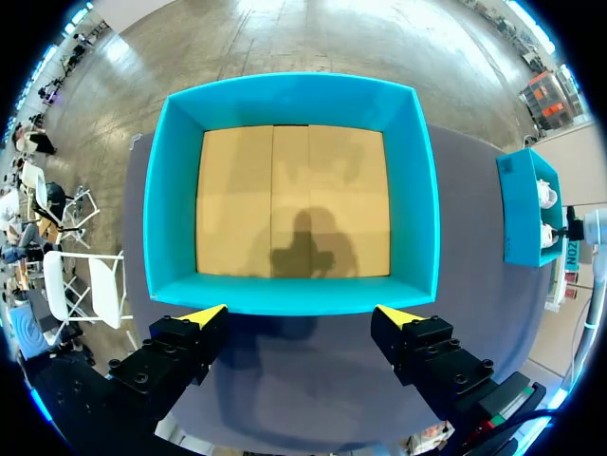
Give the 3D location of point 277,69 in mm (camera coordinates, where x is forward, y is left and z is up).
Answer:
(1121, 183, 1209)

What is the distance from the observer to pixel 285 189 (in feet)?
1.107

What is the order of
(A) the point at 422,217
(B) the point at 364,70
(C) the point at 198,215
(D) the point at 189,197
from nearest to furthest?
(A) the point at 422,217 < (D) the point at 189,197 < (C) the point at 198,215 < (B) the point at 364,70

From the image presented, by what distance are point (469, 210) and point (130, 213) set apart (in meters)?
0.790

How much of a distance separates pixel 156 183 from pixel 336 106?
0.966 ft

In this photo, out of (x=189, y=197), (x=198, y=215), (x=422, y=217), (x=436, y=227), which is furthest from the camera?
(x=198, y=215)

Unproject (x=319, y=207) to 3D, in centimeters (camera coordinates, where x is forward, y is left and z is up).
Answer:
(33.8, -2.9, 4.3)

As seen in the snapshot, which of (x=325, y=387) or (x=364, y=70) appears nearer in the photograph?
(x=325, y=387)

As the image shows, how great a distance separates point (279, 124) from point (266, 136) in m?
0.033

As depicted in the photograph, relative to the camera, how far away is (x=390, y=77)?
112.7 centimetres

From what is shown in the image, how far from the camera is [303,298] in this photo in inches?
9.28

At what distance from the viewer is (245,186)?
337mm

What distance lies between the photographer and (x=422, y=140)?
0.686 ft

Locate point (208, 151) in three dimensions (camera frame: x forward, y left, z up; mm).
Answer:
(335, 181, 157)

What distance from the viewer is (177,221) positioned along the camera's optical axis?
278mm

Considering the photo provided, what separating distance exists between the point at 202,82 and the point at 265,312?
174.5 cm

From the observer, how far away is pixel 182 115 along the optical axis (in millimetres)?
248

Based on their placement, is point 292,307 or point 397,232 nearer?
point 292,307

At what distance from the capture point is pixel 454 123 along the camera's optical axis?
3.685 feet

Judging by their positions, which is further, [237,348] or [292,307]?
[237,348]

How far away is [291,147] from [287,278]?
0.231 m

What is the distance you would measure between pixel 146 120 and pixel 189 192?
163.2 centimetres

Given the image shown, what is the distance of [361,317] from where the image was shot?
0.343 meters
